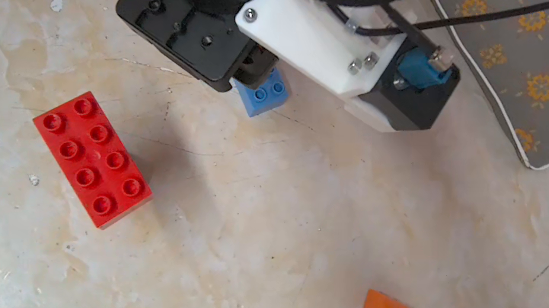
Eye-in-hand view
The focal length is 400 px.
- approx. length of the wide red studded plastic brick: 6.5 centimeters
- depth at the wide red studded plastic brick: 21.4 centimeters
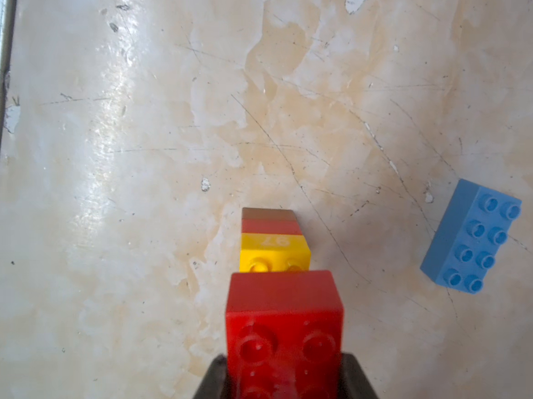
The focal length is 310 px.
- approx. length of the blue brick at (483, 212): 6.4 centimeters
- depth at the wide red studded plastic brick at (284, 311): 7.6 centimeters
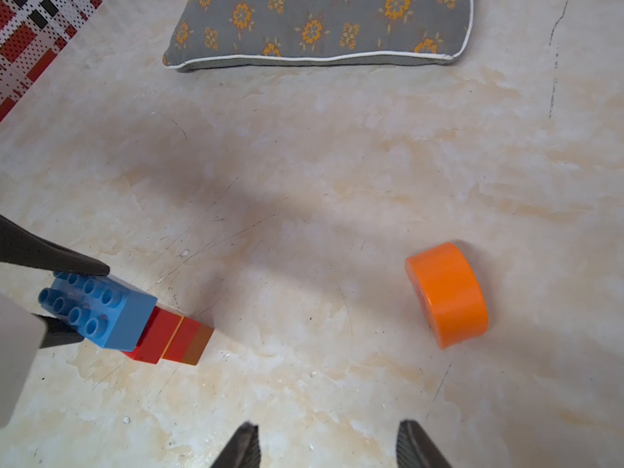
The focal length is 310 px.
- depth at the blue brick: 16.8 centimeters
